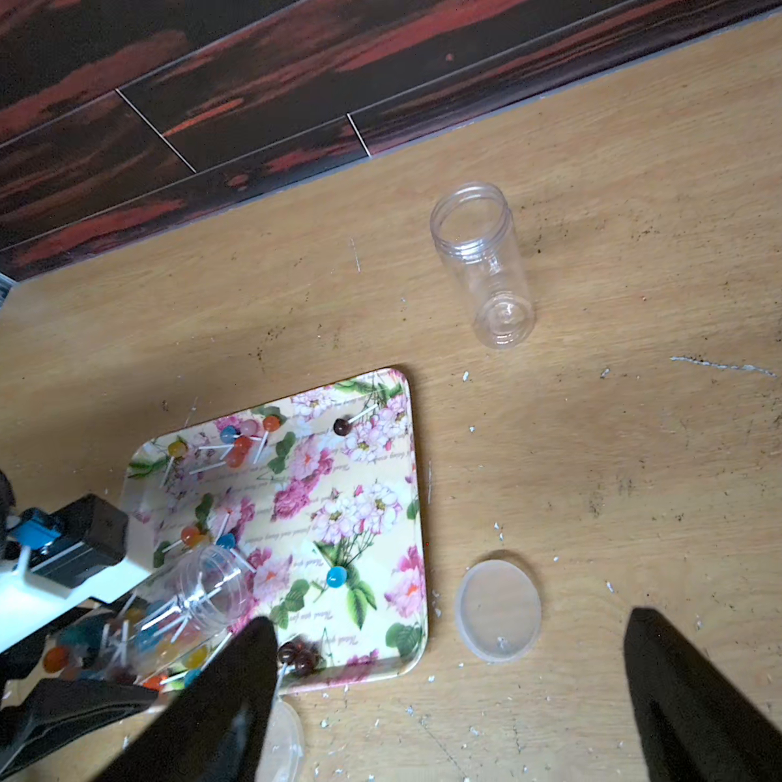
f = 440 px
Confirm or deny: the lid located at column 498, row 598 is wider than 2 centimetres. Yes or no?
Yes
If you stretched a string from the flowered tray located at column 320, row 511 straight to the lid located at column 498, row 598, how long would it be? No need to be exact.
15 centimetres
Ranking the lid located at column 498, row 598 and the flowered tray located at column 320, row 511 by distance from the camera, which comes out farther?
The flowered tray
